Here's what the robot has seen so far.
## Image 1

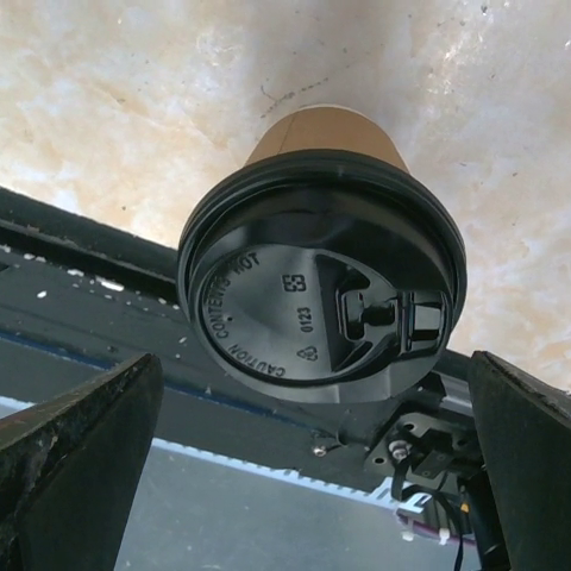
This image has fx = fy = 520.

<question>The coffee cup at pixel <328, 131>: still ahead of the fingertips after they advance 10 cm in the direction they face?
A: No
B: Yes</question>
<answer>A</answer>
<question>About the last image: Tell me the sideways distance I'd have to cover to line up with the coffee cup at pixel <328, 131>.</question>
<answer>Right: 0.4 cm.</answer>
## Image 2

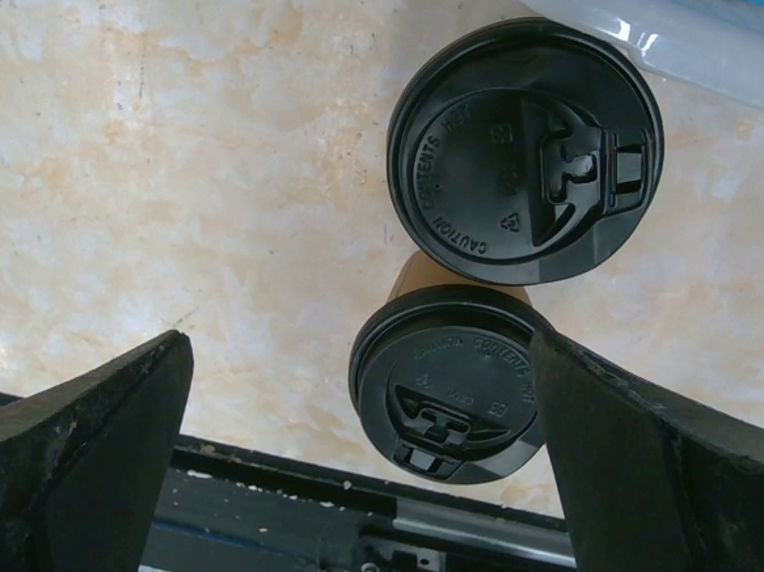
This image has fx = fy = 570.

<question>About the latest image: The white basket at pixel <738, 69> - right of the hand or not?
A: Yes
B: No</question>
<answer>A</answer>
